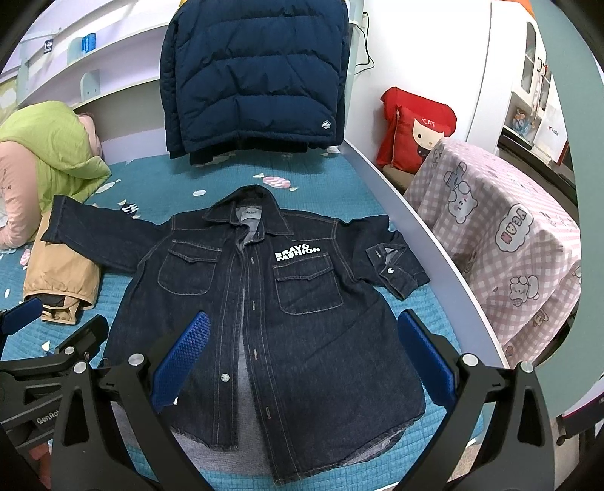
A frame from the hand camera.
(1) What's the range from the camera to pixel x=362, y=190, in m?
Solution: 0.735 m
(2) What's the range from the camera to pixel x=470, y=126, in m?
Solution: 1.048 m
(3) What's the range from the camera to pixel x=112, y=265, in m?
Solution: 0.380 m
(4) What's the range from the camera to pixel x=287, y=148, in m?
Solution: 0.810 m
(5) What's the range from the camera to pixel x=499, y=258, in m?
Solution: 0.306 m
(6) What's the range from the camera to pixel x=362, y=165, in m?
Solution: 0.773 m
